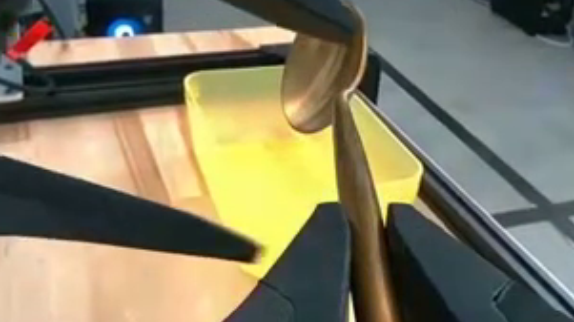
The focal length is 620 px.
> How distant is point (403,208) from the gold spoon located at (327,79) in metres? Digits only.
0.05
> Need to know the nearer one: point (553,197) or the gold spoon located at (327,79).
gold spoon located at (327,79)
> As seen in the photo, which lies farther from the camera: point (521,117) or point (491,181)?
point (521,117)
